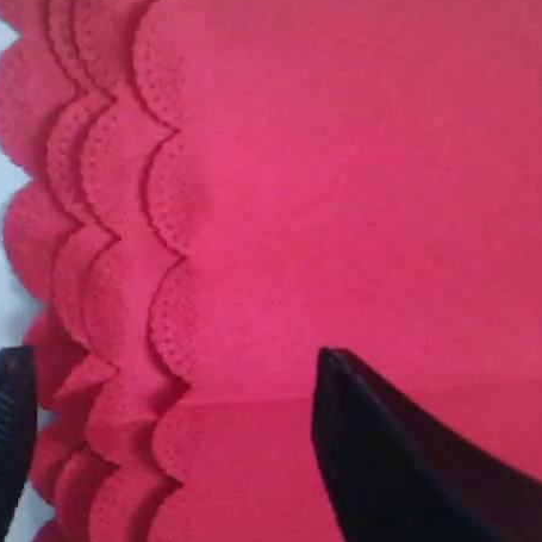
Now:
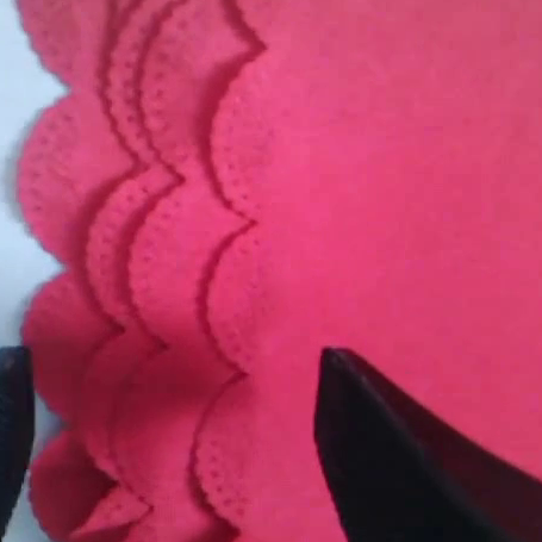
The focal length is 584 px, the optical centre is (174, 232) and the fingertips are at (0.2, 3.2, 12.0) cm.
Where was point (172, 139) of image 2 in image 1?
[102, 67]
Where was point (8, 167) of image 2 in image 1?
out of view
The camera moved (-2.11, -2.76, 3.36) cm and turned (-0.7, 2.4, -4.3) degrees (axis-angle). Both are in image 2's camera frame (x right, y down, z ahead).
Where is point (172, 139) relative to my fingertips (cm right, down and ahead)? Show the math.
In image 1: (102, 67)
Lens distortion: small
With the camera's turn undone = (102, 67) rotated by (0.7, -2.4, 4.3) degrees = (90, 52)
Parallax in y = 52 - 139 = -87 px
Pixels from centre = 52 - 232 = -180 px
Depth = (focal length × move down - pixels from centre × move ahead) / parallax = (584 × (-2.76) - (-180) × 3.36) / (-87) = (-1611.84 - (-604.8)) / (-87) = -1007.04 / (-87) = 11.6 cm
Right of the camera = (x - centre x) × depth / focal length = (172 - 174) × 11.6 / 584 = 0.0 cm
Down from the camera = (y - centre y) × depth / focal length = (139 - 232) × 11.6 / 584 = -1.8 cm
Offset = (right, down, depth) - fingertips = (0.0, -1.8, 11.6) - (0.2, 3.2, 12.0) = (-0.2, -5.0, -0.4) cm
If I closed now, would that point be between the fingertips? no
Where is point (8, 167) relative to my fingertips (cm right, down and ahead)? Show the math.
In image 1: out of view, so can't triangulate
Depth ≈ 11.9 cm
Right of the camera = (x - centre x) × depth / focal length = (8 - 174) × 11.9 / 584 = -3.4 cm
Down from the camera = (y - centre y) × depth / focal length = (167 - 232) × 11.9 / 584 = -1.3 cm
Offset = (right, down, depth) - fingertips = (-3.4, -1.3, 11.9) - (0.2, 3.2, 12.0) = (-3.6, -4.5, -0.1) cm
If I closed now, would that point be between the fingertips? no
